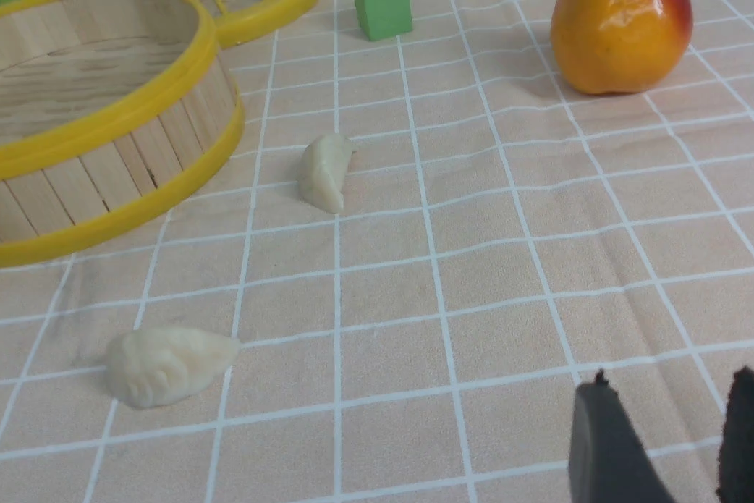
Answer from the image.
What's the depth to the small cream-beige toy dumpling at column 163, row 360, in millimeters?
About 270 mm.

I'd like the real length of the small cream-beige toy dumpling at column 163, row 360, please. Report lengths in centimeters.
About 5.4 cm.

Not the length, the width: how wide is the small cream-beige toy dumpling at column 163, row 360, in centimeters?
About 3.2 cm.

